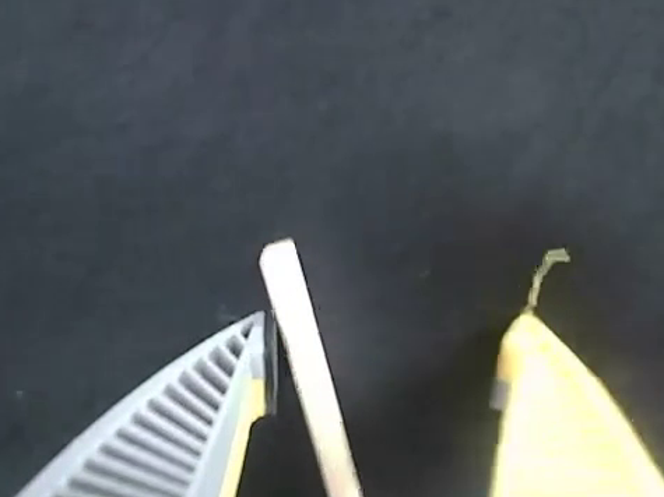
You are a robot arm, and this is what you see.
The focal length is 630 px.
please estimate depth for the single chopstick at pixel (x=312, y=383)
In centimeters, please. Roughly 13.6cm.
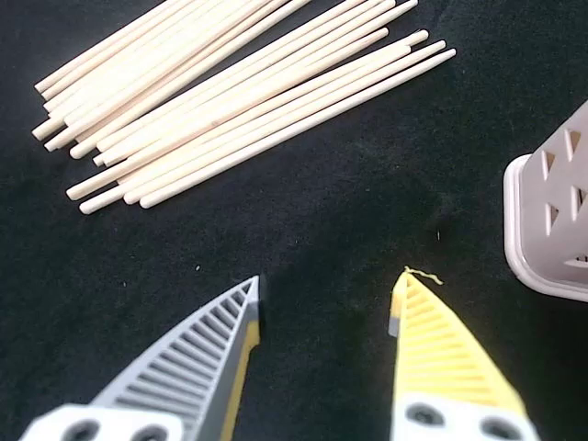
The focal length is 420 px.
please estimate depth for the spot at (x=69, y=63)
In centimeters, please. Roughly 21.9cm.
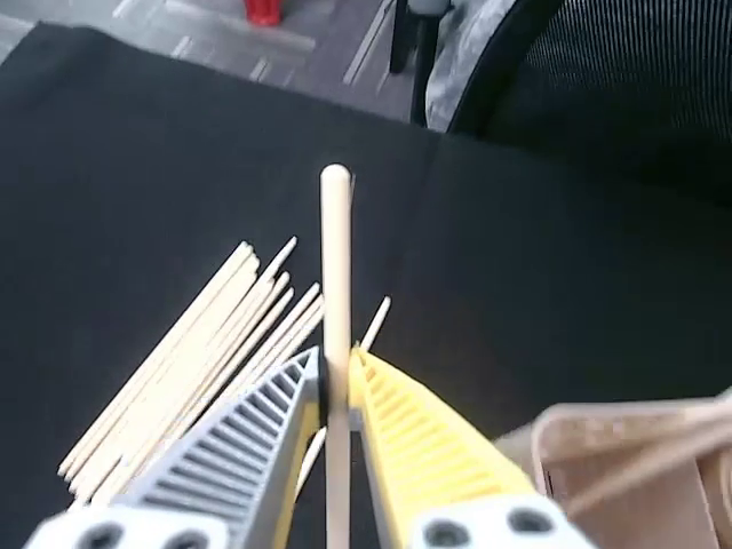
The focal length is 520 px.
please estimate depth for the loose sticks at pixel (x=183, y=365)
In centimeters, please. Roughly 35.9cm.
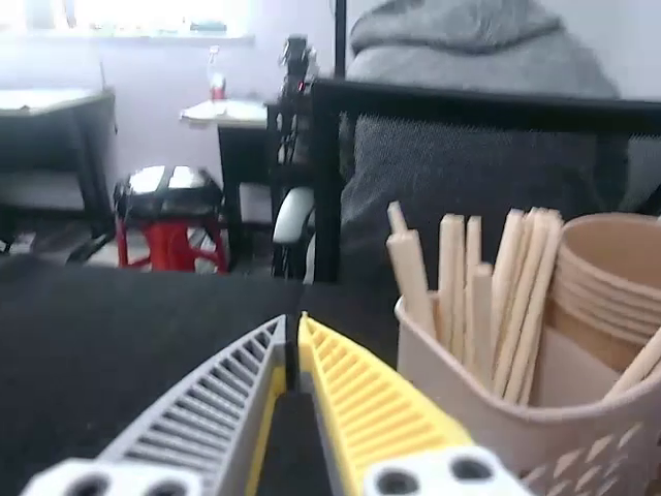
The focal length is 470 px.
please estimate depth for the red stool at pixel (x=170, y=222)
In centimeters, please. Roughly 151.5cm.
